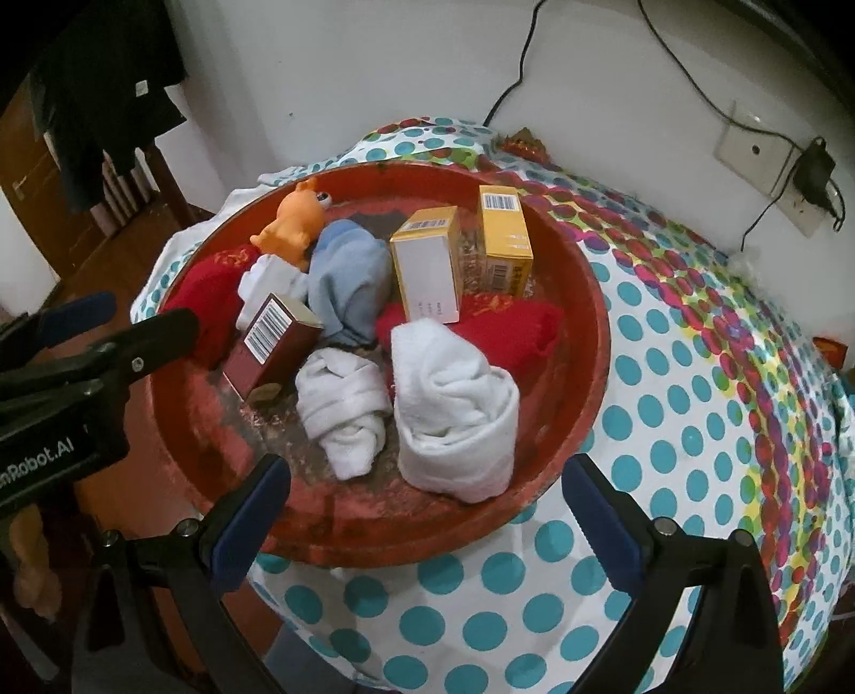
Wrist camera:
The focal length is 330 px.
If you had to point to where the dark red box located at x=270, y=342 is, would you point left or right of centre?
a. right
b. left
b

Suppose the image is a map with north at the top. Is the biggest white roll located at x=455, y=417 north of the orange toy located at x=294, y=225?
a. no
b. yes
a

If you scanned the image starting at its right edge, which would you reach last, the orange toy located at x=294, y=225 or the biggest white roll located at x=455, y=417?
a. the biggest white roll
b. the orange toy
b

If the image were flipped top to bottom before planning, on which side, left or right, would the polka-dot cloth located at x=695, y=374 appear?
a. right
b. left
a

